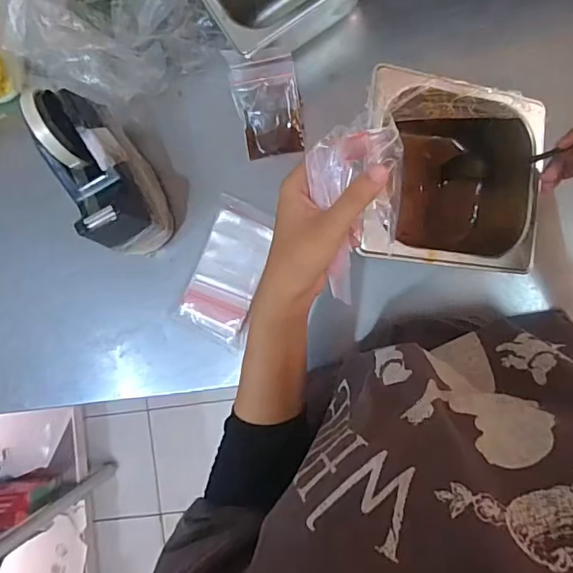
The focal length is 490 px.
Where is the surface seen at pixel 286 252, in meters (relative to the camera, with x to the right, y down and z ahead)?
(0.001, -0.025, 0.345)

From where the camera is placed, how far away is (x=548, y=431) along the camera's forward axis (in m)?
0.258

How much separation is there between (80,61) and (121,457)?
1376mm

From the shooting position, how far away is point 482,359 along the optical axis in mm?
371

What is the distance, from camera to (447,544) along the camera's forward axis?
8.47 inches

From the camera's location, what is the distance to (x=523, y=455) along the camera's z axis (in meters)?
0.251

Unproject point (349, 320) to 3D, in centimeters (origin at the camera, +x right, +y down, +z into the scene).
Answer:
(7.2, 3.6, 54.4)

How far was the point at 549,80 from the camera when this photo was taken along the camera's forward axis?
0.592 m

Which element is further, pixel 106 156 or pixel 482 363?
pixel 106 156

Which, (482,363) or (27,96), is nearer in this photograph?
(482,363)

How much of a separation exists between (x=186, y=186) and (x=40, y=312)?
25.9cm

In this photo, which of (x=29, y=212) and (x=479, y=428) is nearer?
(x=479, y=428)

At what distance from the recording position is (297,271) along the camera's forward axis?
345 millimetres

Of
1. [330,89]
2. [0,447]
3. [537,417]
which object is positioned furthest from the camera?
[0,447]

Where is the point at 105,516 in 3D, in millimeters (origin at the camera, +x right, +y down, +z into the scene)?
(-535, 685, 1602)

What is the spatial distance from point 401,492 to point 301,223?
18.0cm

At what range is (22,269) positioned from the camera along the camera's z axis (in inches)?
26.45

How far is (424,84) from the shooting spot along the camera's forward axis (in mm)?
391

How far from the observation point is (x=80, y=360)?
0.637 meters

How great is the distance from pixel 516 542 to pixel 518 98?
0.362 meters

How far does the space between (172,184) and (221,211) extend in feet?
0.241

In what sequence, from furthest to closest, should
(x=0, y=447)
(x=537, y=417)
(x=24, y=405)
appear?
(x=0, y=447) → (x=24, y=405) → (x=537, y=417)

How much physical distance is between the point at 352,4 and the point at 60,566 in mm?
1614
